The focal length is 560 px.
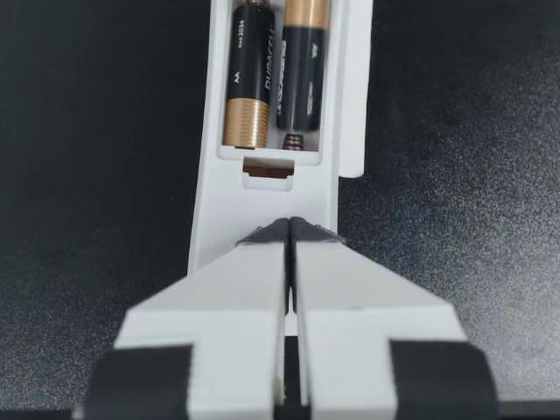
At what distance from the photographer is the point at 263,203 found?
16.9 cm

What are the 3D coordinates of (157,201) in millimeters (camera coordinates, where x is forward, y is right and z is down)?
(193, -48, -2)

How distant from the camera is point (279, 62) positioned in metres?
0.19

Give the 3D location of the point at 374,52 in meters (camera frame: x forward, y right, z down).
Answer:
(0.199, 0.027, -0.055)

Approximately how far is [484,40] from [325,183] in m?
0.08

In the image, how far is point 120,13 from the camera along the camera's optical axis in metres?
0.20

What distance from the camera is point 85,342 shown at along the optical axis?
187mm

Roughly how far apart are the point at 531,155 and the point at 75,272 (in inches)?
6.42

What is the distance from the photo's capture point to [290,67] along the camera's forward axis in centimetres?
17.0

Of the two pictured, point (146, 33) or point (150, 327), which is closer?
point (150, 327)

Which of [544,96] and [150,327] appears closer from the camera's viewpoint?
[150,327]

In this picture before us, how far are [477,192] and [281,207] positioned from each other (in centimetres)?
7.3

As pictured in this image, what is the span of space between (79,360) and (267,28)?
0.13 metres

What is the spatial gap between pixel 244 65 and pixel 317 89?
24mm

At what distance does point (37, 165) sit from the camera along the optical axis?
0.635 ft

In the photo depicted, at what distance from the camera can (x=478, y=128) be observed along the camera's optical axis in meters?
0.20

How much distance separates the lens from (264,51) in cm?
17.9

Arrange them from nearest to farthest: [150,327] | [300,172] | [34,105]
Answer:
[150,327]
[300,172]
[34,105]

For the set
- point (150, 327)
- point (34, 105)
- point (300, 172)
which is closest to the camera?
point (150, 327)

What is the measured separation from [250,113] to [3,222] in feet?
0.31

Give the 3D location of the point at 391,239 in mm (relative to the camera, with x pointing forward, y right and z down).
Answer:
(192, 32, 11)

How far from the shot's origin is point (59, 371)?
0.19 meters
